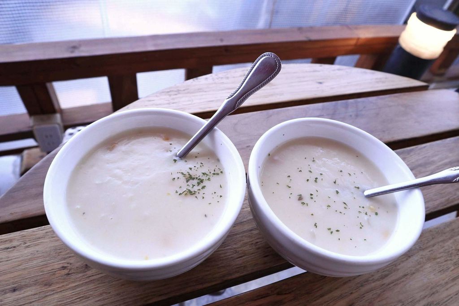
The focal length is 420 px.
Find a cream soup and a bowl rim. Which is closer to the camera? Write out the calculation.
Cream soup: at (146, 194), depth ≈ 28.2 cm
Bowl rim: at (157, 262), depth ≈ 22.9 cm
Compare the depths: 22.9 < 28.2
Closer: bowl rim
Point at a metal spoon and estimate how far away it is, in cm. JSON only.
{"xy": [239, 95], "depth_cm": 30.3}
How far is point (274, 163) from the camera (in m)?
0.311
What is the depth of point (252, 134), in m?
0.377
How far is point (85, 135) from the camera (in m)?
0.294
